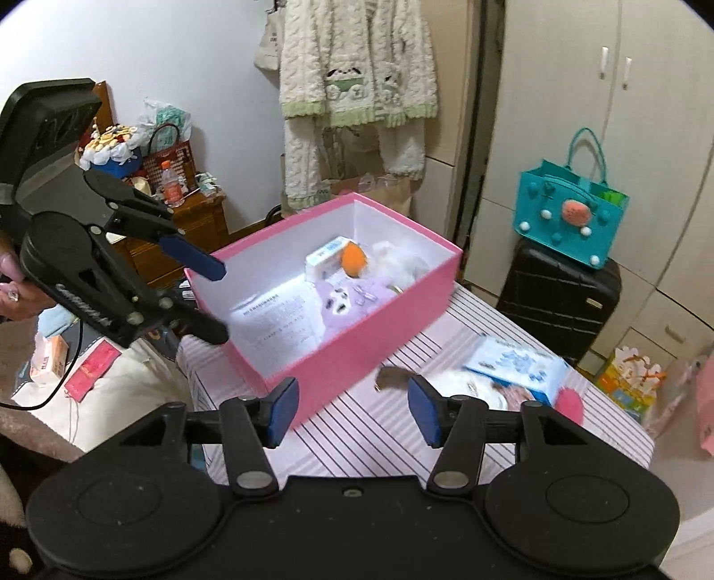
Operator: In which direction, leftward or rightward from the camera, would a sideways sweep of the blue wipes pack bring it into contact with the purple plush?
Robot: leftward
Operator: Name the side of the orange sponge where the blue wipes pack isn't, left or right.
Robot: left
